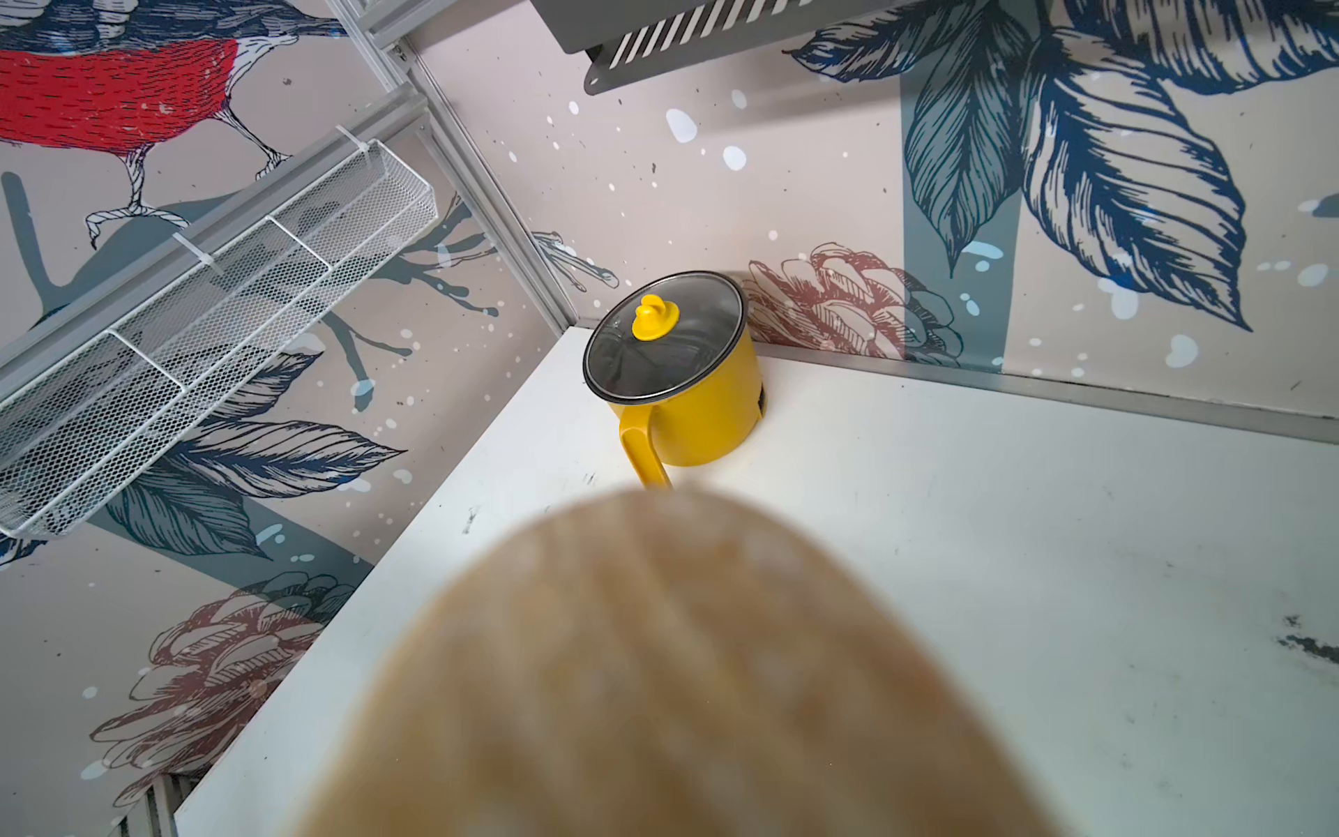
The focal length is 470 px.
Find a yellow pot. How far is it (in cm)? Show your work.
Location: (671, 358)
Opposite edges: (639, 292), (727, 452)
Size in the image = √((727 - 639)² + (452 - 292)²) = 183 px
Physical size ≈ 17.3 cm
Depth = focal length · physical size / size in the image = 470 · 17.3 / 183 = 44.4 cm
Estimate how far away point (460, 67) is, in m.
0.55
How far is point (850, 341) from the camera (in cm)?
53.5
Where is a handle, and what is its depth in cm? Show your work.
Location: (634, 425)
Opposite edges: (633, 406), (651, 487)
Size in the image = √((651 - 633)² + (487 - 406)²) = 83 px
Physical size ≈ 7.7 cm
Depth = focal length · physical size / size in the image = 470 · 7.7 / 83 = 43.6 cm
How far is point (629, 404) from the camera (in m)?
0.42
